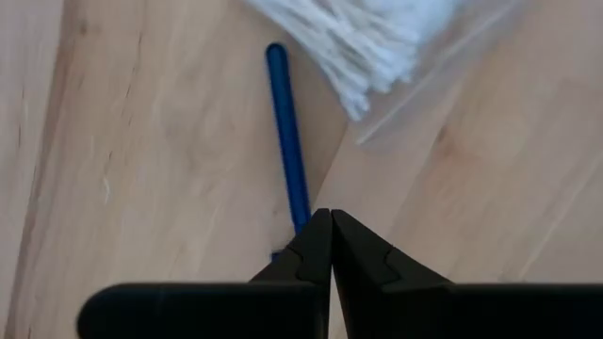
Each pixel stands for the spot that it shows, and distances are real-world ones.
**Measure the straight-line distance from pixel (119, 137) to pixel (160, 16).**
approx. 0.061 m

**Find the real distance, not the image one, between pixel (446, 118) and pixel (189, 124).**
approx. 0.130 m

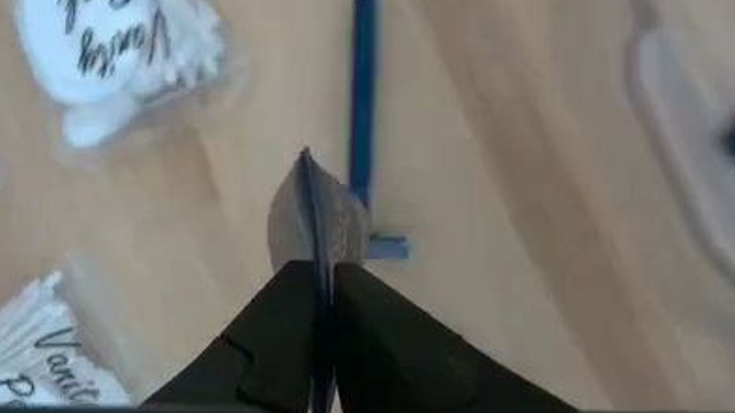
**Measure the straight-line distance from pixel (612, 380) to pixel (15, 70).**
approx. 0.294 m

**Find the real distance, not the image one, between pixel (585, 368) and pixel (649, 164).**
approx. 0.084 m

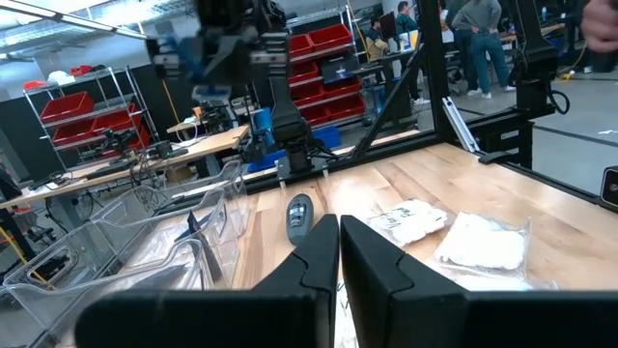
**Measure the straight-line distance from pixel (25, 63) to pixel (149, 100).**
approx. 1.666 m

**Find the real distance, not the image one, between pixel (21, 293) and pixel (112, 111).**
approx. 3.909 m

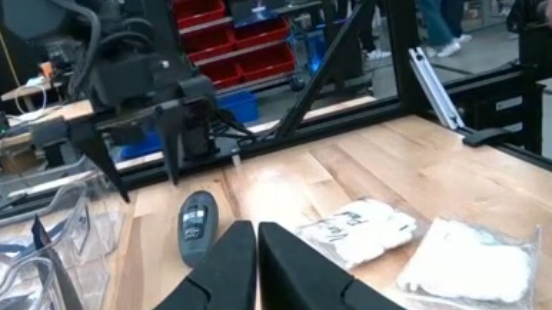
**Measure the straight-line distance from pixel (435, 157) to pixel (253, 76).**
approx. 3.131 m

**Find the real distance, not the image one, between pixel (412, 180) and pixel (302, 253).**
approx. 0.510 m

